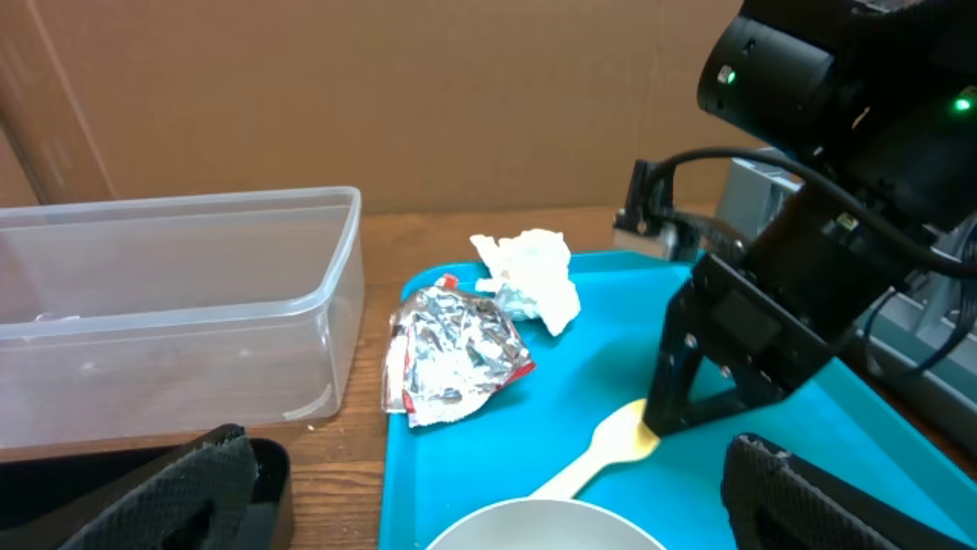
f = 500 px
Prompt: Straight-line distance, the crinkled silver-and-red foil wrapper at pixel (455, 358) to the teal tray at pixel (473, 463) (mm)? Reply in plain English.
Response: A string stretched from the crinkled silver-and-red foil wrapper at pixel (455, 358) to the teal tray at pixel (473, 463) would measure 65 millimeters.

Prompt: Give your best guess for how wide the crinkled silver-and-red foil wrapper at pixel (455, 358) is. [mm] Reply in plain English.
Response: The crinkled silver-and-red foil wrapper at pixel (455, 358) measures 93 millimeters across.

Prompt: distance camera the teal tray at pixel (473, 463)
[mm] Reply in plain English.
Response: The teal tray at pixel (473, 463) lies at roughly 290 millimeters from the camera.

